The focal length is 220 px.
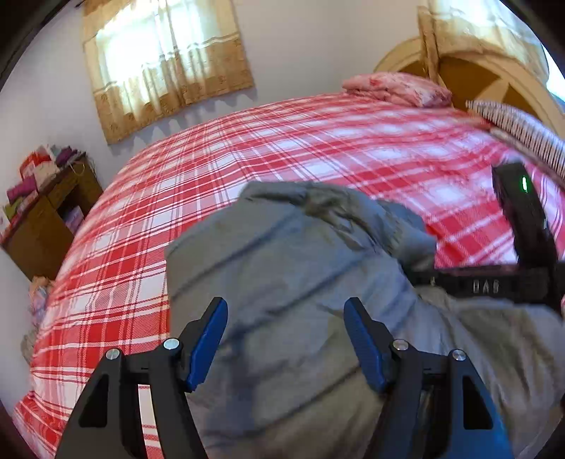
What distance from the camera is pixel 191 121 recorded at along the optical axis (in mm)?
1618

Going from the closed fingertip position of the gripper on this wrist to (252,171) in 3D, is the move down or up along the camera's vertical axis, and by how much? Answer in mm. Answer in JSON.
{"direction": "up", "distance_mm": 174}

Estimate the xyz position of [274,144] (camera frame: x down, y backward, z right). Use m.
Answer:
(-0.241, -0.491, -0.022)

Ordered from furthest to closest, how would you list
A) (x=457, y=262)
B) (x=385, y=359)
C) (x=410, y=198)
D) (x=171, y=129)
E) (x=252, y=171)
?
(x=171, y=129)
(x=252, y=171)
(x=410, y=198)
(x=457, y=262)
(x=385, y=359)

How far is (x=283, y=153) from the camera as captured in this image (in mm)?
445

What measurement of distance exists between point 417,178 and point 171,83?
195.4 cm

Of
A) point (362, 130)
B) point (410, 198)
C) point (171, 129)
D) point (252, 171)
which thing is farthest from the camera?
point (171, 129)

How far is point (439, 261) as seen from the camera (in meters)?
0.20

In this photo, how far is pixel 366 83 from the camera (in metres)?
0.83

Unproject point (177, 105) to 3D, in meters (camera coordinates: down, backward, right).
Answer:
(-1.180, -1.407, -0.912)

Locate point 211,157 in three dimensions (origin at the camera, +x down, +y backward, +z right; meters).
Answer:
(-0.223, -0.509, -0.189)

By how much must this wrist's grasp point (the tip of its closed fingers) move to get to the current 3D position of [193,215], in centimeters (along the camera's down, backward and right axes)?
(-8.0, -20.2, -14.9)

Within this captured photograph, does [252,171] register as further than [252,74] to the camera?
No

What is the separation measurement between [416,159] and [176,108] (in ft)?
6.18

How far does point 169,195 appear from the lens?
404 millimetres

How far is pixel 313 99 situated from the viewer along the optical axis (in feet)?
2.96

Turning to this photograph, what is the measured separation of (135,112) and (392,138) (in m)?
2.00

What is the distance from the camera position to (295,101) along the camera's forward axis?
918 millimetres

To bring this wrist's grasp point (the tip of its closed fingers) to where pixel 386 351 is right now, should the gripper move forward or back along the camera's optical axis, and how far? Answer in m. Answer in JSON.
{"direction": "back", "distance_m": 0.058}

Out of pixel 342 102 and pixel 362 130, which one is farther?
pixel 342 102

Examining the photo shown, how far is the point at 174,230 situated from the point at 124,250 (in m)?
0.11

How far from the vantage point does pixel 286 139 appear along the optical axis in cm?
50.5

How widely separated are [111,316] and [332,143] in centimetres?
53.3

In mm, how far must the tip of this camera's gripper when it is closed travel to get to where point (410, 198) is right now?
259

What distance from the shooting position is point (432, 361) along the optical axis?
6.5cm

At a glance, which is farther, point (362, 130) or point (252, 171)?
point (362, 130)

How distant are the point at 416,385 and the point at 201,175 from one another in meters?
0.49
